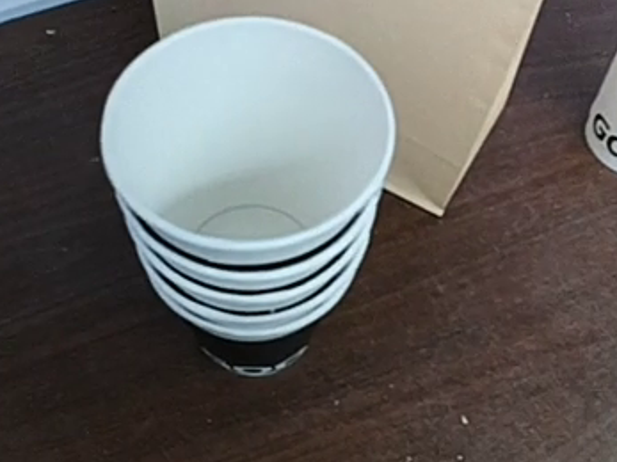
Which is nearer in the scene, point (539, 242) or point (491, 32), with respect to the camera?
point (491, 32)

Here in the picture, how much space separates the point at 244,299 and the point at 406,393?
0.513 ft

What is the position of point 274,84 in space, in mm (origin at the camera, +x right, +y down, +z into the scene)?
(-13, -54, 215)

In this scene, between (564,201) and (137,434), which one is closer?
(137,434)

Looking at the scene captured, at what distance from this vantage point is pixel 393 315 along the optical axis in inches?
13.34

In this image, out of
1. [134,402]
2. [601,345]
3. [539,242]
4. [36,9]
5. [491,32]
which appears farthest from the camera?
[36,9]

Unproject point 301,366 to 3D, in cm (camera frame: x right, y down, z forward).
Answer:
(-0.4, 7.4, 32.1)

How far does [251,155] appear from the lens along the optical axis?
24.0 centimetres

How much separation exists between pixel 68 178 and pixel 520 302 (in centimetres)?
29.7

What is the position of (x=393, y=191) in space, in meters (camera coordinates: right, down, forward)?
(0.054, -0.025, 0.376)

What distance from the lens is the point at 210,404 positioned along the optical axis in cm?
30.8

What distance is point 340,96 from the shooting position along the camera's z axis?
206mm

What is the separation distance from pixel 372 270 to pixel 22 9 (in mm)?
370

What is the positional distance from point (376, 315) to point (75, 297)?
0.175m

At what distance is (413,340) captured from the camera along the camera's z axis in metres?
0.332

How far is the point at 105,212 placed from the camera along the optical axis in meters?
0.360

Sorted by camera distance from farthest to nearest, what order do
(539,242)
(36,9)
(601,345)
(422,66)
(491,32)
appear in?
(36,9) → (539,242) → (601,345) → (422,66) → (491,32)

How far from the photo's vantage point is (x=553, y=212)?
1.248 feet

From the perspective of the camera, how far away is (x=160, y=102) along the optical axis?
0.200 m

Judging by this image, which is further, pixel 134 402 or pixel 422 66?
pixel 134 402

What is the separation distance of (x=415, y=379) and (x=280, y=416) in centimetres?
7.7

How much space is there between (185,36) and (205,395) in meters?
0.194

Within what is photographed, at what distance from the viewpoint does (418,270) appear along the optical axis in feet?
1.161
